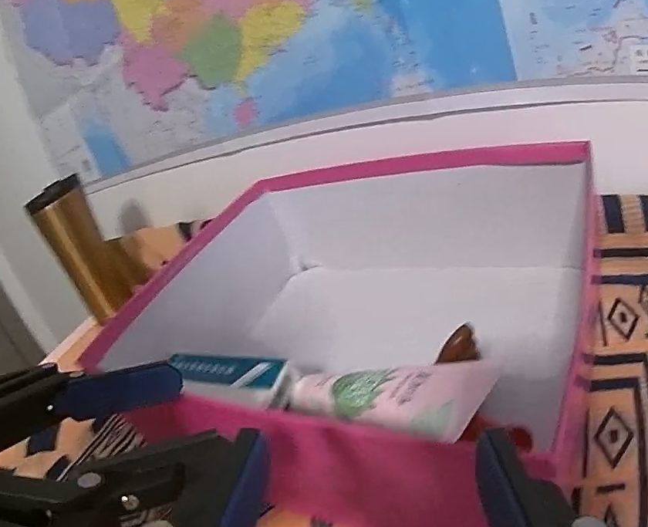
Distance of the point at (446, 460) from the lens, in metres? 0.138 m
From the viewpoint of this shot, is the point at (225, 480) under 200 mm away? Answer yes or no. yes
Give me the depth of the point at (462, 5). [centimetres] 30.5 cm
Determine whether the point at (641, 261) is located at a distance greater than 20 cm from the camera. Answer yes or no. yes
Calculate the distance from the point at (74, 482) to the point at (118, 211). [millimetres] 679 mm
